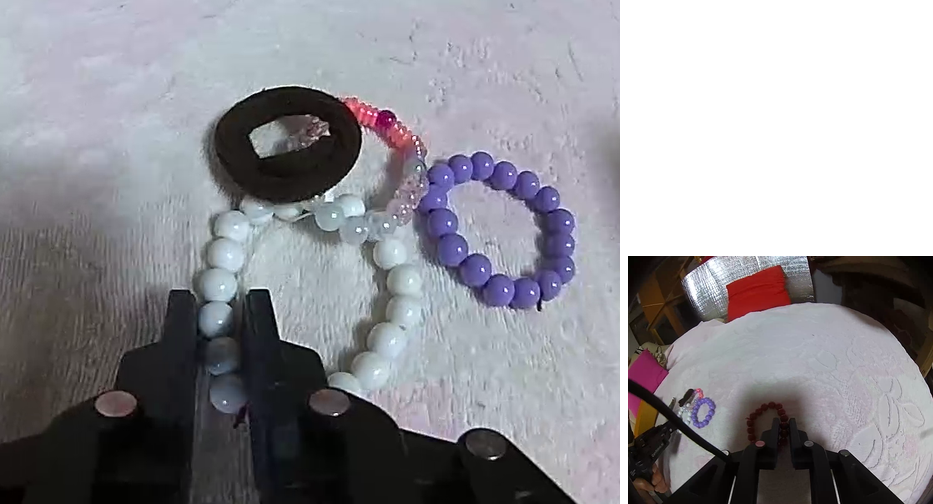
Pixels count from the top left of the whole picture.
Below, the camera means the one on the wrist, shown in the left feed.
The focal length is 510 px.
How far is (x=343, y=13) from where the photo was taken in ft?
0.674

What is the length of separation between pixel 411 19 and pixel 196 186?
0.135m

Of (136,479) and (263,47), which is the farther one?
(263,47)

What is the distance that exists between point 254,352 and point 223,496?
0.038 metres

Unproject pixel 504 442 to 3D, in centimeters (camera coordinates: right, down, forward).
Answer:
(3.4, 3.2, 7.8)

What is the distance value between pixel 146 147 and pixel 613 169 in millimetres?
190

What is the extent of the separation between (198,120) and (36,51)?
0.250 ft

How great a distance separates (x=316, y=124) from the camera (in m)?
0.159

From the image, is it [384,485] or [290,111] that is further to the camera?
[290,111]

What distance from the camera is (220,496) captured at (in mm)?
108

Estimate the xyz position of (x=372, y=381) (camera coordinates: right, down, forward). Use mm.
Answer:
(16, 32, 125)

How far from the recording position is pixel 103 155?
149mm

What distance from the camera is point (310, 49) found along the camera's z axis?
0.618 feet

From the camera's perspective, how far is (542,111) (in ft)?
0.656

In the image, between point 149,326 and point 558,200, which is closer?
point 149,326

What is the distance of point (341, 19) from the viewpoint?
20.3cm

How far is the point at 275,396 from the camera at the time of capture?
3.56 inches
